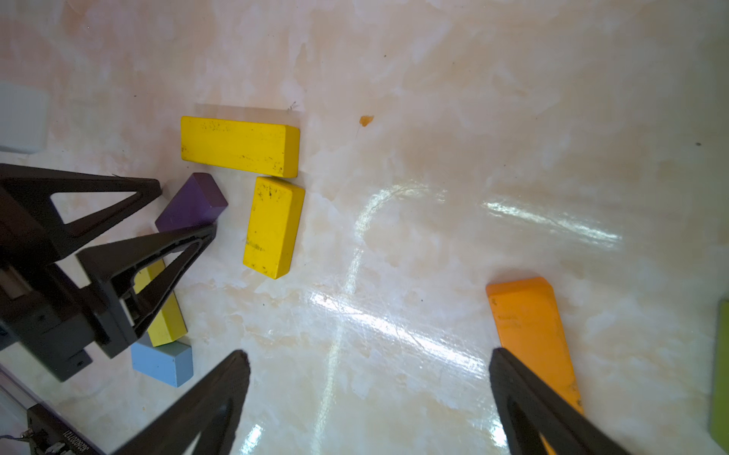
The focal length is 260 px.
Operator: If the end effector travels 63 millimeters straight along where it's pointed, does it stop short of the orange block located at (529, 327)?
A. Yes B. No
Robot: B
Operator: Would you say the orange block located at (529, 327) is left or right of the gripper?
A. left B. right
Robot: B
